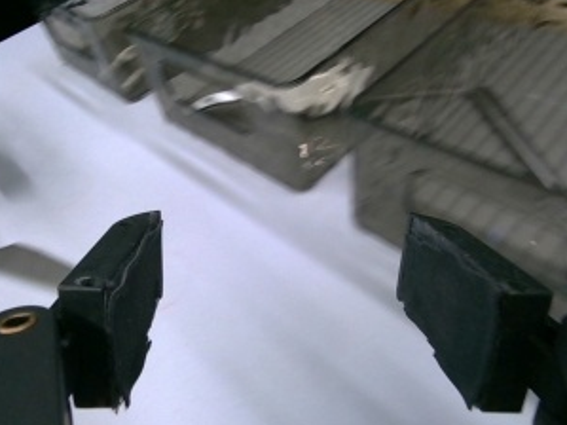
Seen from the camera, the spot at pixel x=247, y=340 lies at a depth of twenty centimetres.
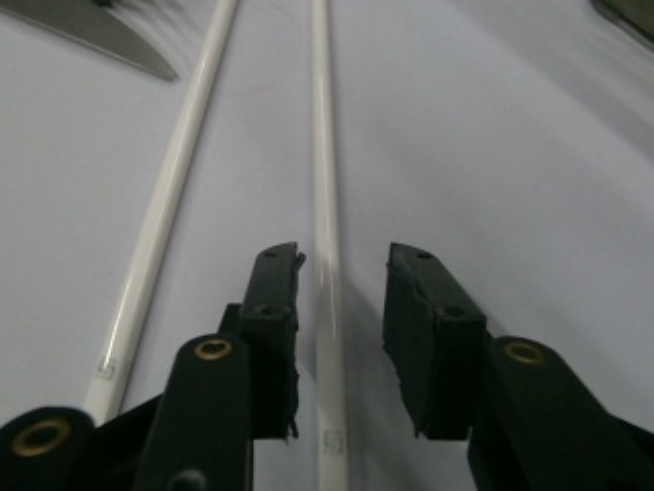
Seen from the camera, the spot at pixel x=283, y=129 lies at a depth of thirteen centimetres.
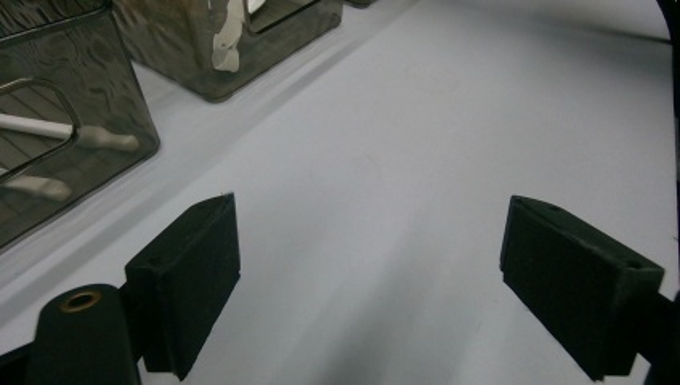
Seen from the camera, the spot at pixel x=603, y=167 lies at a depth of twenty-two centimetres.
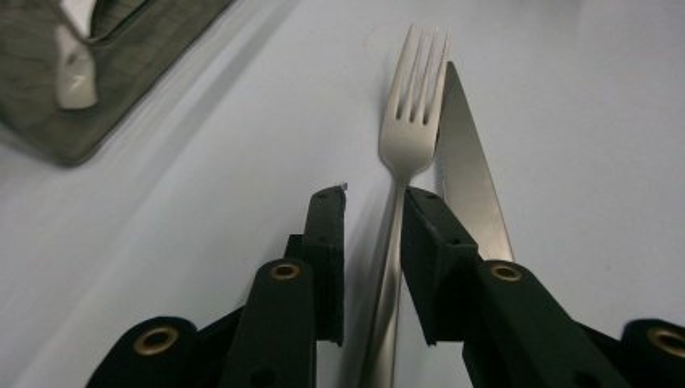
Seen from the camera, the spot at pixel x=39, y=88 lies at a depth of eleven centimetres.
